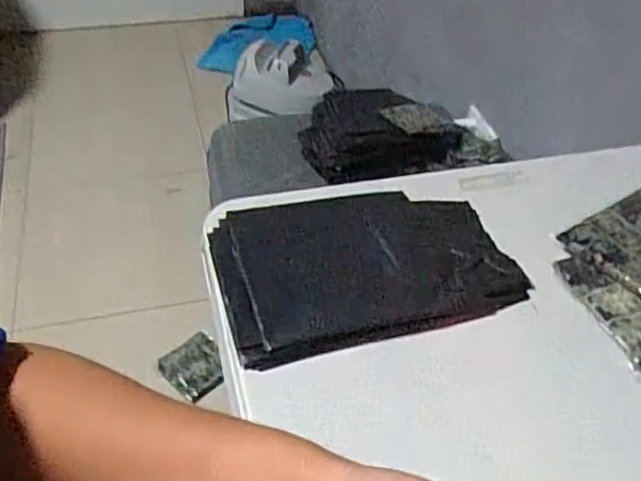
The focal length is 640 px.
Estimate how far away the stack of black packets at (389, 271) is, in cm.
55.7
